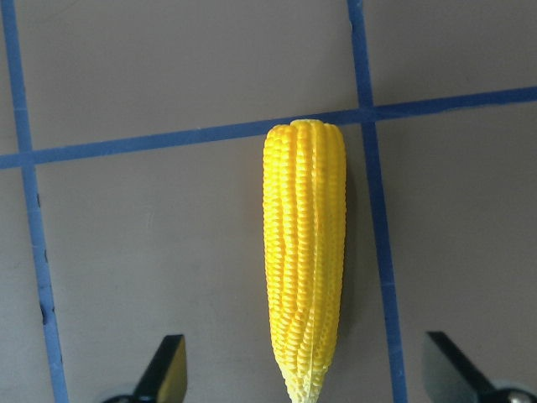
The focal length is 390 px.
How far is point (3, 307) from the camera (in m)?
0.277
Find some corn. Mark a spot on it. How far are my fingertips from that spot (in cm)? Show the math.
Where the fingertips would meet: pixel (300, 342), depth: about 16.0 cm
Corn: pixel (304, 170), depth: about 22.6 cm
Ahead = object depth - fingertip depth = 22.6 - 16.0 = 6.6 cm
Right of the fingertips: about 0.7 cm
Down from the fingertips: about -7.6 cm
Straight-line distance = sqrt(ahead^2 + right^2 + down^2) = sqrt(6.6^2 + 0.7^2 + (-7.6)^2) = 10.1 cm
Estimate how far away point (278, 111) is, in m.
0.265
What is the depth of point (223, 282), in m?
0.272
